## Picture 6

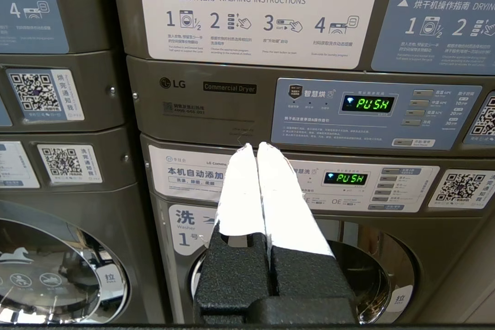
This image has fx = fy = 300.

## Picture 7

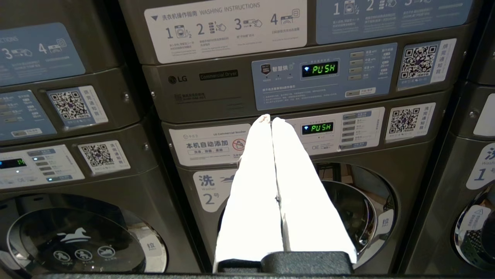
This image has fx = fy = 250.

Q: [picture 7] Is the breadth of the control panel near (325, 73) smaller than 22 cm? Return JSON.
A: {"estimate": true}
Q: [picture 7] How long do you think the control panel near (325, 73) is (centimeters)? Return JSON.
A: {"estimate_cm": 27.7}
